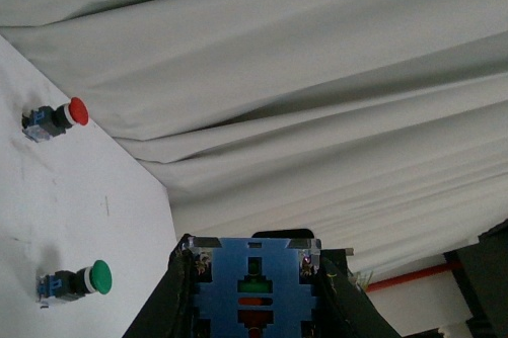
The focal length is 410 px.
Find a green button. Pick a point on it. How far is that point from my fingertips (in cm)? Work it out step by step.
Where the fingertips would meet: at (246, 257), depth ~ 10.2 cm
Green button: at (78, 280), depth ~ 42.7 cm
Ahead = object depth - fingertip depth = 42.7 - 10.2 = 32.5 cm
Right of the fingertips ~ -14.9 cm
Down from the fingertips ~ 9.4 cm
Straight-line distance = sqrt(ahead**2 + right**2 + down**2) = sqrt(32.5**2 + (-14.9)**2 + 9.4**2) = 37.0 cm
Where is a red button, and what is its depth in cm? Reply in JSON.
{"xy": [58, 118], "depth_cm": 49.6}
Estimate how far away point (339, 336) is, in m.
0.08
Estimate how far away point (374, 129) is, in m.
0.86
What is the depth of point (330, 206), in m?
1.19
